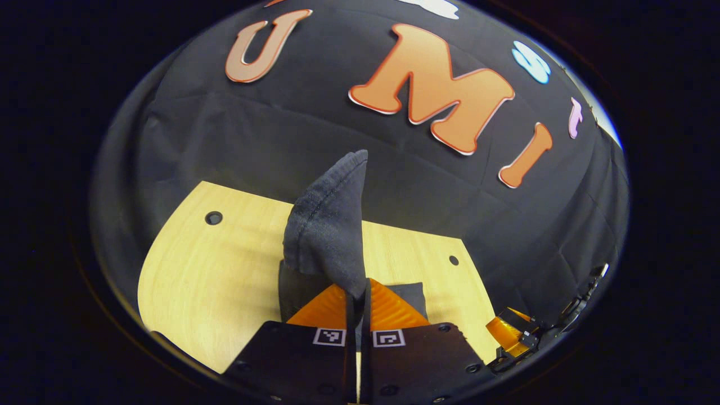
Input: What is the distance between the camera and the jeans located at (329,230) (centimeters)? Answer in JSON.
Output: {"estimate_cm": 12.1}
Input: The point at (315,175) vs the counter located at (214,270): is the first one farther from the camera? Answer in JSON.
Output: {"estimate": true}
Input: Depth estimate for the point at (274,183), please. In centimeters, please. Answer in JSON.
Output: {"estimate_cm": 50.2}
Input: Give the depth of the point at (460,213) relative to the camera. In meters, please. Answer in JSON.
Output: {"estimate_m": 0.568}
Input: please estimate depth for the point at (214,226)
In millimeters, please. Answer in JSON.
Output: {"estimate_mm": 374}
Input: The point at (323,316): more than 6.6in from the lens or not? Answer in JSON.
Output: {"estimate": false}
